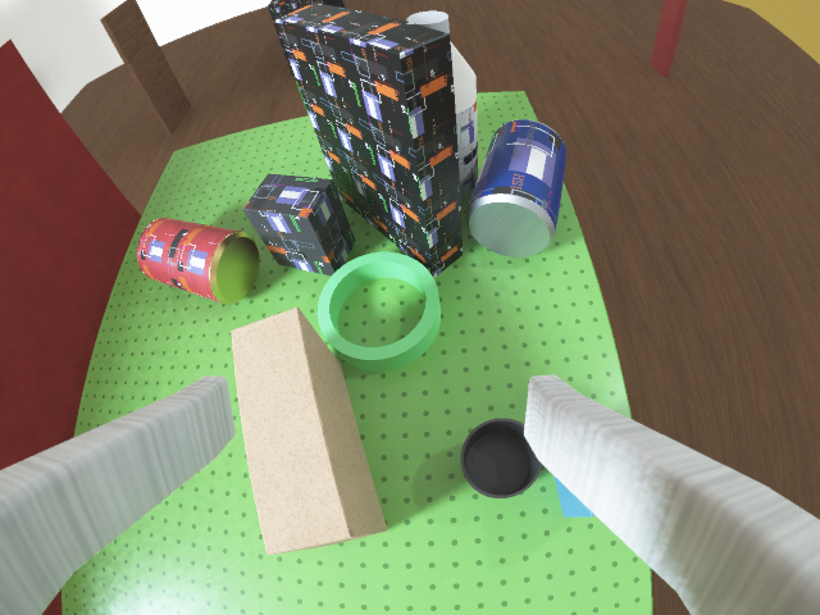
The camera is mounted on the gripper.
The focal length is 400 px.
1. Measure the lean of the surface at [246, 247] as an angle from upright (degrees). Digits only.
0
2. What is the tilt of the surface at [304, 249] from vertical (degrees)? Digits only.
0
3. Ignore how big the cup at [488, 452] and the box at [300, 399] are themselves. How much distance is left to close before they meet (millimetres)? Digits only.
60
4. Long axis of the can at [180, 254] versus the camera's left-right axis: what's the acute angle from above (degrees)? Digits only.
20
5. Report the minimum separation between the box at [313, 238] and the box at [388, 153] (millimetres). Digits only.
22
